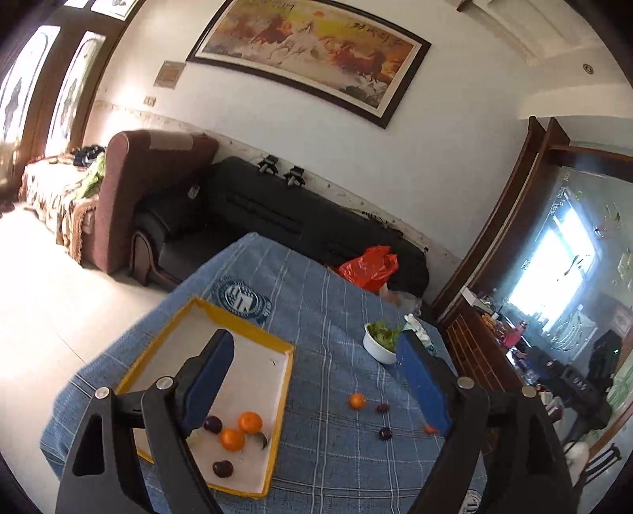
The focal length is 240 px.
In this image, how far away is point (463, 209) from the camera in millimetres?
1789

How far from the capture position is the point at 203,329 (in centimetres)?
43.3

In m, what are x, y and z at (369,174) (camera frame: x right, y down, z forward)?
(0.417, -0.713, 1.762)

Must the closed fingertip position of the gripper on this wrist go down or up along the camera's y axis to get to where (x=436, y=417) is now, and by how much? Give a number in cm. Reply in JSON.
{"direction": "down", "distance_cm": 2.0}

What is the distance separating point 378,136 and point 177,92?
6.011 ft

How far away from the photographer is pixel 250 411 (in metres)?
0.340

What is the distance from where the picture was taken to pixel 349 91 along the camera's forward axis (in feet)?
4.903

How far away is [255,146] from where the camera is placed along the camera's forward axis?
172.8 cm

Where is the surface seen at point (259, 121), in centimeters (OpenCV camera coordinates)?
(-44.3, -114.2, 164.3)

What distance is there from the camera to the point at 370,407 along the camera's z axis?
46.3cm

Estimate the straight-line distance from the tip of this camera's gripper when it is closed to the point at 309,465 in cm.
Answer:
33.0

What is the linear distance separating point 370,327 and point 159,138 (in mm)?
1393

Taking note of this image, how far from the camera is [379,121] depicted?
1.574 meters

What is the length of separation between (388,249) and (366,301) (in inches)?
25.28

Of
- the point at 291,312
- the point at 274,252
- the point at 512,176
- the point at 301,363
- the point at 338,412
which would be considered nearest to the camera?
the point at 338,412

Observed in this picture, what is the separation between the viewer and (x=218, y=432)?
27.5cm

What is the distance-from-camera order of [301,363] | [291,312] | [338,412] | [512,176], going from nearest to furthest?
[338,412] < [301,363] < [291,312] < [512,176]

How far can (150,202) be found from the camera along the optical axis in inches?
45.85

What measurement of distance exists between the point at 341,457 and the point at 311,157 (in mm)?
1836

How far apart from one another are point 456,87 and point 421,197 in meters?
1.084

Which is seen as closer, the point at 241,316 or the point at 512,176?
the point at 241,316

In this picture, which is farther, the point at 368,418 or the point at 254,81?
the point at 254,81

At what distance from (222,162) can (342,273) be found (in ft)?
3.900

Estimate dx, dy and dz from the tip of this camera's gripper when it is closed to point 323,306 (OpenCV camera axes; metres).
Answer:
(0.024, 0.087, 0.600)

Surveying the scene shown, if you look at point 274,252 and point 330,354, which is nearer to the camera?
point 330,354

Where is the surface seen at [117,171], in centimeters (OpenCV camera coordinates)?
(-100.9, -48.2, 86.4)

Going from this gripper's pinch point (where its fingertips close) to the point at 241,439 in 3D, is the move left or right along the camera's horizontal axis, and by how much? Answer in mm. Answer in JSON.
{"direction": "left", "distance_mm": 105}
